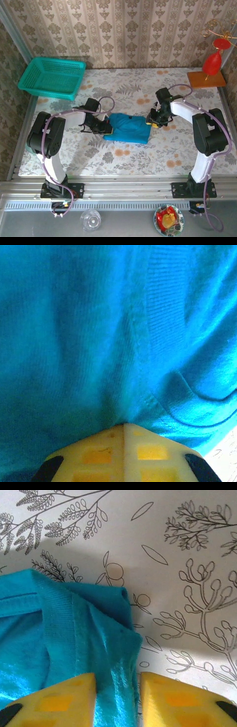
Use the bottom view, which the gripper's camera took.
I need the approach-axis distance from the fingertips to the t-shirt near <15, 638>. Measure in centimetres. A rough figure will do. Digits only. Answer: 3
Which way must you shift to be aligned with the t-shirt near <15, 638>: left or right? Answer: left
